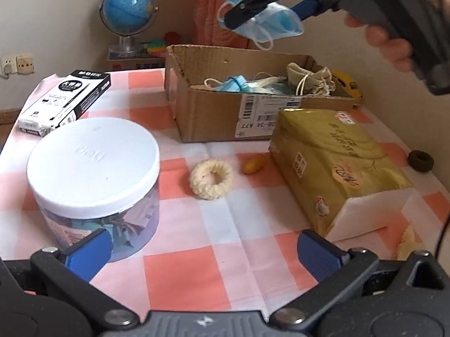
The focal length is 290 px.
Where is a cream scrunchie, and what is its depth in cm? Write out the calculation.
Pixel: (206, 190)
Edge pixels: (191, 172), (231, 186)
Span in the image = √((231 - 191)² + (186 - 172)²) = 42 px
Physical span ≈ 3.9 cm
Depth = focal length · physical span / span in the image = 290 · 3.9 / 42 = 26.9 cm
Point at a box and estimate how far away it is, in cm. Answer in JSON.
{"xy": [62, 105], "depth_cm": 33.4}
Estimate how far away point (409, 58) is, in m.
0.165
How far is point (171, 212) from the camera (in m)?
0.251
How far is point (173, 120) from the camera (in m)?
0.363
